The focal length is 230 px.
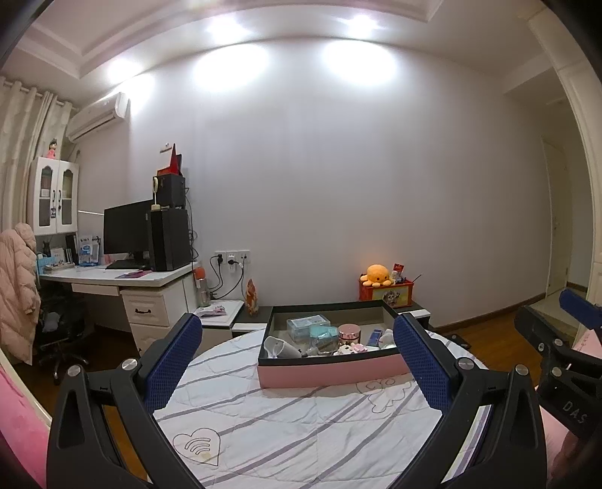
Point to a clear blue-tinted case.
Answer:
[307,325]

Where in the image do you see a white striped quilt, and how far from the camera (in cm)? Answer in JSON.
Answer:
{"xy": [286, 425], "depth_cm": 23.6}

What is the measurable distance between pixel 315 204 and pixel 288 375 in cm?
127.7

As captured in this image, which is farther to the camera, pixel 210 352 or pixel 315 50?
pixel 315 50

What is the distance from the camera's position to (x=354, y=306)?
54.7cm

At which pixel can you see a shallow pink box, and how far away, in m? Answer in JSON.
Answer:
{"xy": [331, 372], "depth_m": 0.320}

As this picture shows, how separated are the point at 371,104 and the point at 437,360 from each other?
71.45 inches

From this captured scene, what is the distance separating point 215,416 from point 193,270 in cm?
128.6

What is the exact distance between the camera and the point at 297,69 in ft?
4.527

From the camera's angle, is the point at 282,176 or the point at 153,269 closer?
the point at 153,269

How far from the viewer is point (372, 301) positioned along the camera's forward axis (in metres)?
0.546

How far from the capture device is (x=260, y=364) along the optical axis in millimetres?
322

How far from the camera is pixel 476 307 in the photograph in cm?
157.9

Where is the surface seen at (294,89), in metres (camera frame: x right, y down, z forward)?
(-0.007, -1.147, 1.402)

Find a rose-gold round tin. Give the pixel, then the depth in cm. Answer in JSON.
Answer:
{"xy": [349, 333], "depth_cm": 39.1}

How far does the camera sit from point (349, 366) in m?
0.319

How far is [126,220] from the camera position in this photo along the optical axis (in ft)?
4.390

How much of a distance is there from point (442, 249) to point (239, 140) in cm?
169.6

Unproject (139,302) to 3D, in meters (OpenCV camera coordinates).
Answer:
(-0.820, 0.289, 1.002)

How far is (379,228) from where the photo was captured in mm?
1514

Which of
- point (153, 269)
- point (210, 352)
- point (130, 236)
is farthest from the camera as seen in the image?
point (130, 236)
